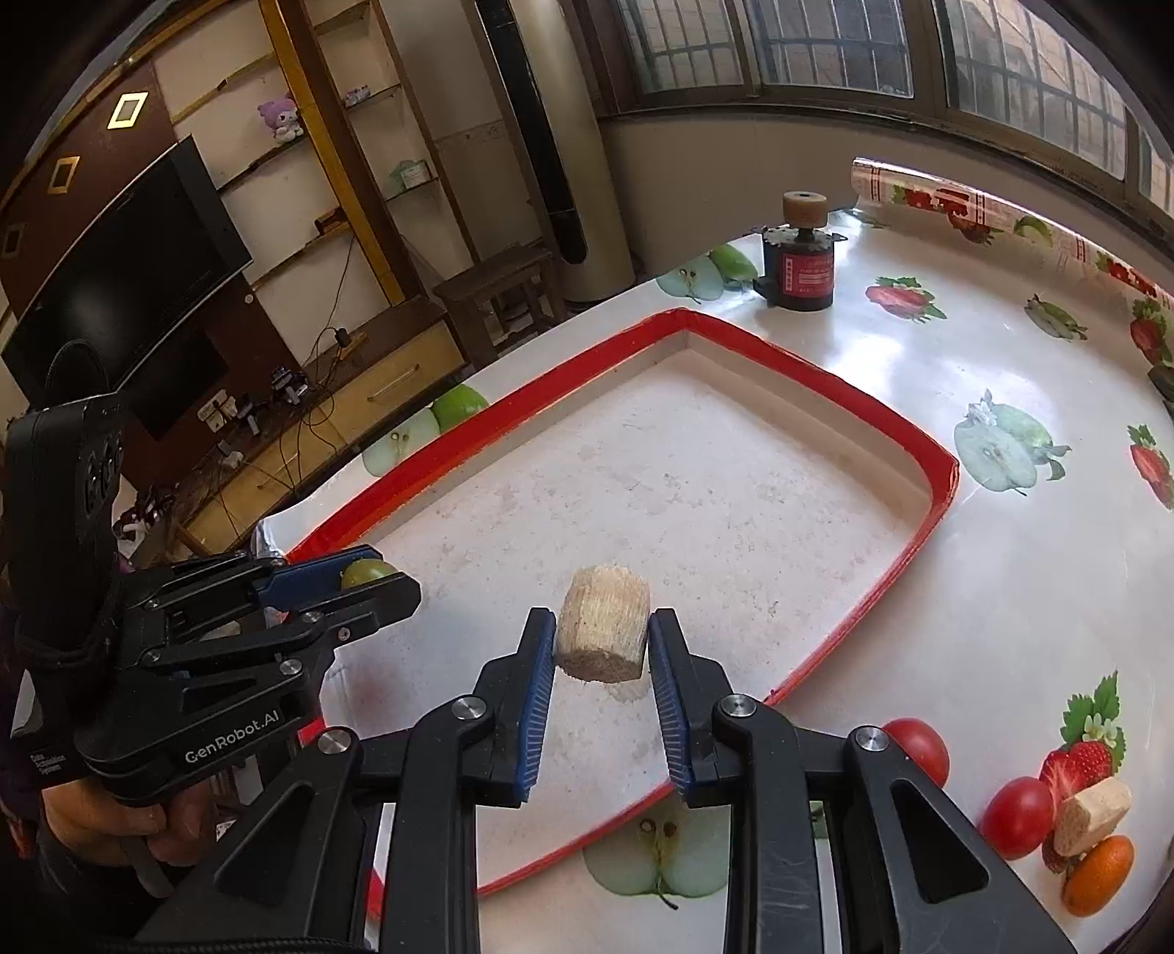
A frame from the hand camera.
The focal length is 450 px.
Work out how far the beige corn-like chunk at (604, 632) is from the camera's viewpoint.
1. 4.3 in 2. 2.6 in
1

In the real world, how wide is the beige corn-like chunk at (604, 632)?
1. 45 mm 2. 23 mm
2

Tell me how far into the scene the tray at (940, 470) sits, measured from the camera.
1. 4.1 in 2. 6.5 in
2

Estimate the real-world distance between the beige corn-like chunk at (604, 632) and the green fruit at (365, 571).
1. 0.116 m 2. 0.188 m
1

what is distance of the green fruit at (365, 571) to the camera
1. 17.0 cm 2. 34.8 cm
1

